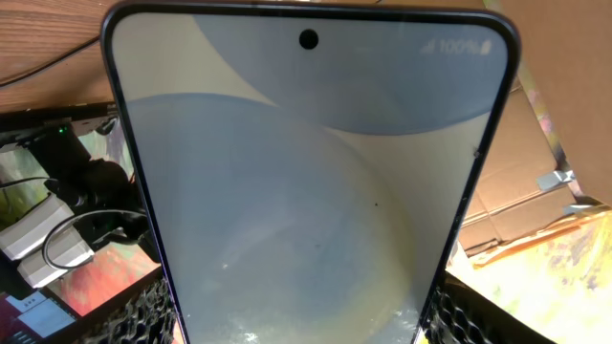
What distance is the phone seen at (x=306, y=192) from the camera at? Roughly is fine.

7 cm

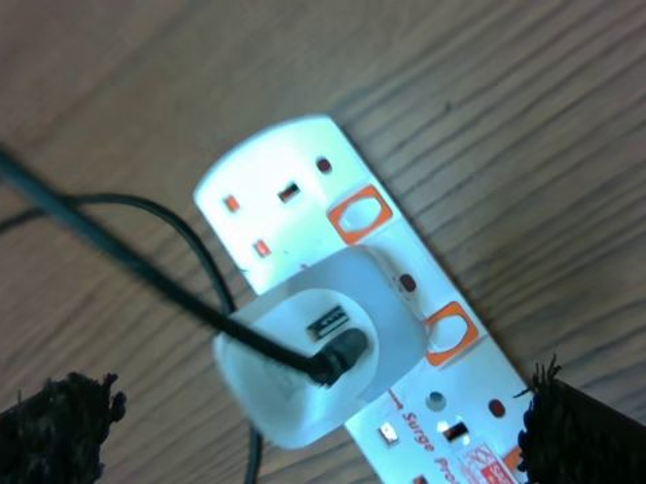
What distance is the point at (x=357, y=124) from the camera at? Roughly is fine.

19 cm

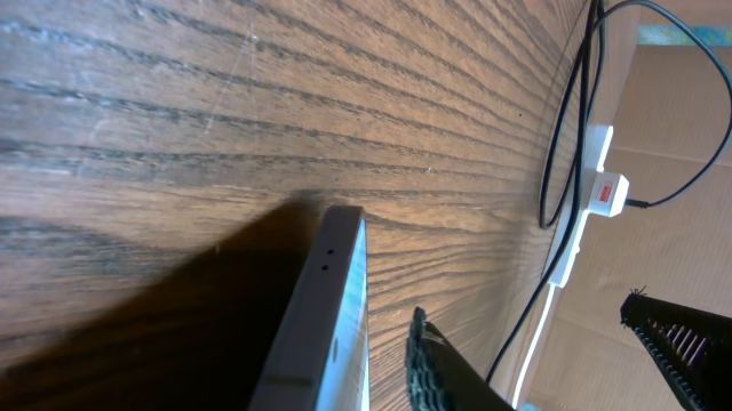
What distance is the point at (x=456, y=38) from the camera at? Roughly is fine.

12 cm

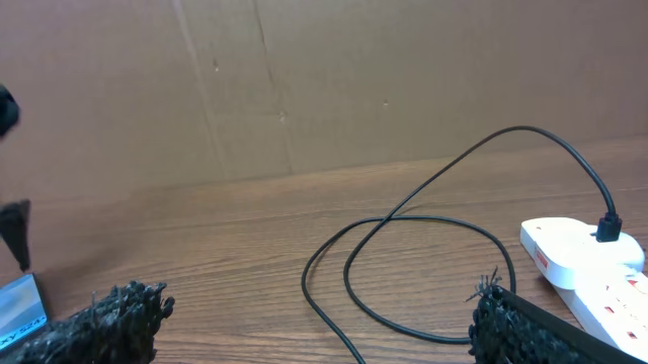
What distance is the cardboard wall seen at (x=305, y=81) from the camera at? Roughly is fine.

58 cm

